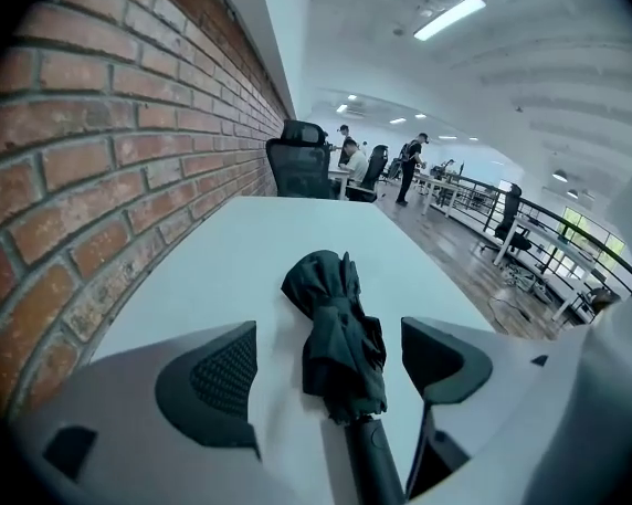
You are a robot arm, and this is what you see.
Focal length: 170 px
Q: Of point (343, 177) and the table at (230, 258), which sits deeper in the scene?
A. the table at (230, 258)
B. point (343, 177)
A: B
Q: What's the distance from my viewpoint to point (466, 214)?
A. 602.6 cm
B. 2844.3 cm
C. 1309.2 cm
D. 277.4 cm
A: D
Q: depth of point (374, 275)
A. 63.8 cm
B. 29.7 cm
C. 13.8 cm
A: B
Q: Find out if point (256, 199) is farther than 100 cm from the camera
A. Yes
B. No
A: B
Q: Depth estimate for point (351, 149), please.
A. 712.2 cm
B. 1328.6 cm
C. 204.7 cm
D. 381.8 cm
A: C
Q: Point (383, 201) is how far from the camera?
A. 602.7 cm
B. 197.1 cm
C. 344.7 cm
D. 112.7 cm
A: C
